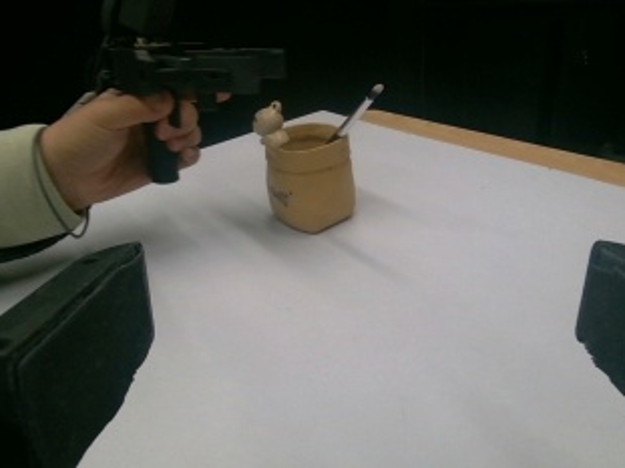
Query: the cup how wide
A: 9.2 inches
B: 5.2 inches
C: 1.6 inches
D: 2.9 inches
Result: D
